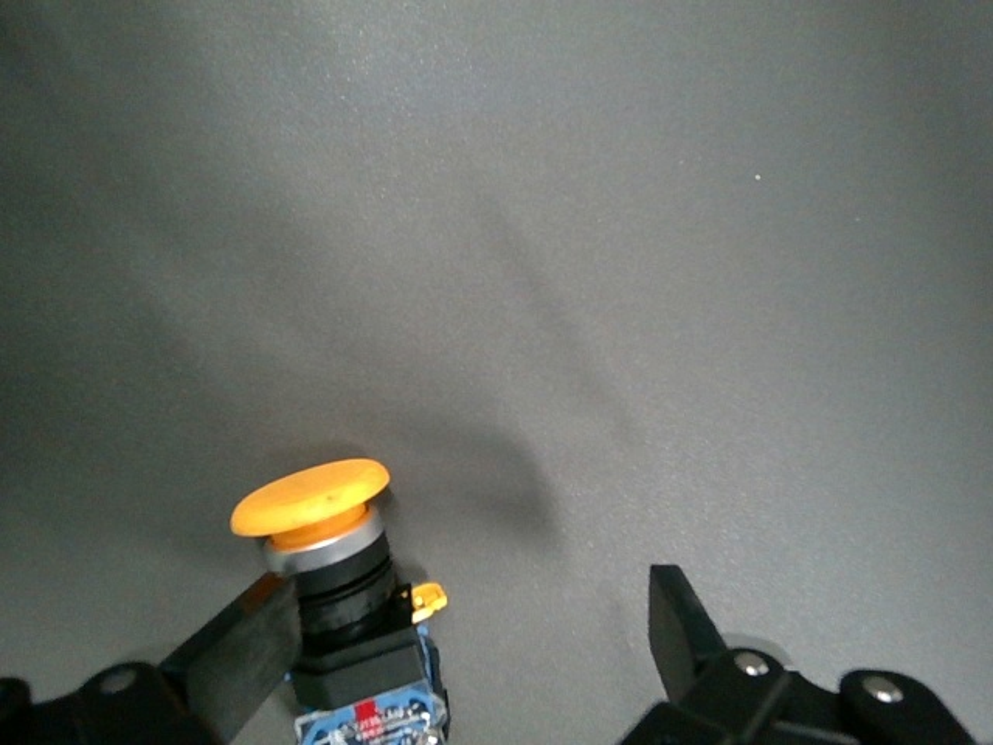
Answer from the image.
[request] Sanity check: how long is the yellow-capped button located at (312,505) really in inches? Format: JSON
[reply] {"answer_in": 1.5}
